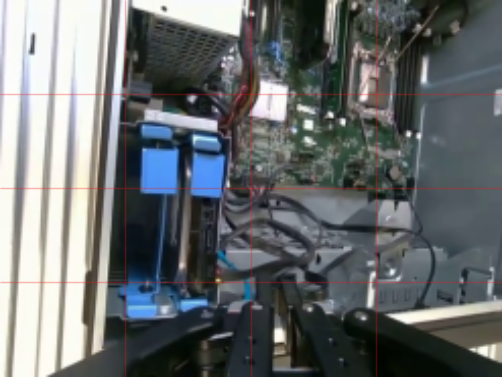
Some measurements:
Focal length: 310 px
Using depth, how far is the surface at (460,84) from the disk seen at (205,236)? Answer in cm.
around 41.1 cm
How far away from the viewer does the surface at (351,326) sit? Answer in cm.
around 11.0 cm
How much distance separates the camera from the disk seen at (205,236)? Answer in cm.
around 19.6 cm
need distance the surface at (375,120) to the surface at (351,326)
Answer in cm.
around 36.7 cm
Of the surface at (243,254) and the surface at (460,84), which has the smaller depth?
the surface at (243,254)
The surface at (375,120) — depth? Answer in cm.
around 42.0 cm
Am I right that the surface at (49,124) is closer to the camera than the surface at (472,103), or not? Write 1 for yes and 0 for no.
1
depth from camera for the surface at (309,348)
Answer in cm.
around 9.5 cm
